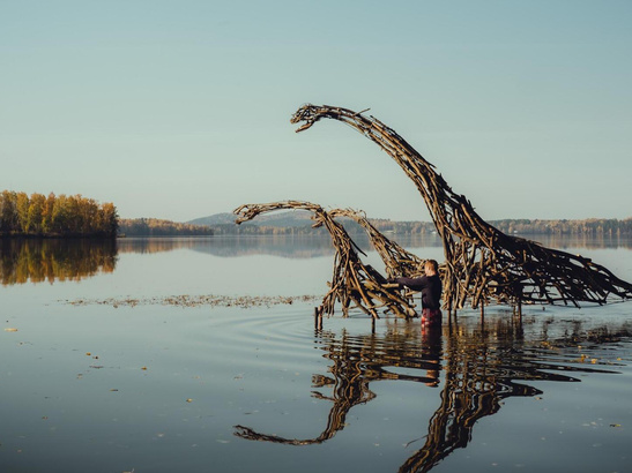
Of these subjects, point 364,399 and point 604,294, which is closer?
point 364,399

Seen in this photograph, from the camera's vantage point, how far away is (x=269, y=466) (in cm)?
868

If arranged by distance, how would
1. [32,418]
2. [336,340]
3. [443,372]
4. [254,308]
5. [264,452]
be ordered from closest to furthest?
[264,452] → [32,418] → [443,372] → [336,340] → [254,308]

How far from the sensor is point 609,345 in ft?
56.8

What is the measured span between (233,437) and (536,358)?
8.10 m

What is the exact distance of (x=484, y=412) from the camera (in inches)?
425

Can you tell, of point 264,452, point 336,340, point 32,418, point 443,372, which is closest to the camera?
point 264,452

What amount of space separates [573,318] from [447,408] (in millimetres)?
14020

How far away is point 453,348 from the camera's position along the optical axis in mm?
16554

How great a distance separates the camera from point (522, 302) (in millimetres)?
22437

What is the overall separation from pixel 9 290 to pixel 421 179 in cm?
2332

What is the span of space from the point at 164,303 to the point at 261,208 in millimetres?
10186

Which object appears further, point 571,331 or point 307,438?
point 571,331

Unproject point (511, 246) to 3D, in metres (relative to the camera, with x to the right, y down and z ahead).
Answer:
(5.53, 0.28, 20.34)

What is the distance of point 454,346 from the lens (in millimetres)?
16914

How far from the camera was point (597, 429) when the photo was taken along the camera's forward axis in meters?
9.97

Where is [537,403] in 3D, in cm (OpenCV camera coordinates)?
(352, 265, 1141)

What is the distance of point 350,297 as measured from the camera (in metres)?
19.9

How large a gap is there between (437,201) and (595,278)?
5.80 metres

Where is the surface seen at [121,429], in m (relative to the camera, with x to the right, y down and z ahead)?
(-2.77, 2.76, 10.22)

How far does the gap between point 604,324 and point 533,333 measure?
3733 millimetres

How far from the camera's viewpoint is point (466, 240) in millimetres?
19791

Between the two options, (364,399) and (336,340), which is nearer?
(364,399)
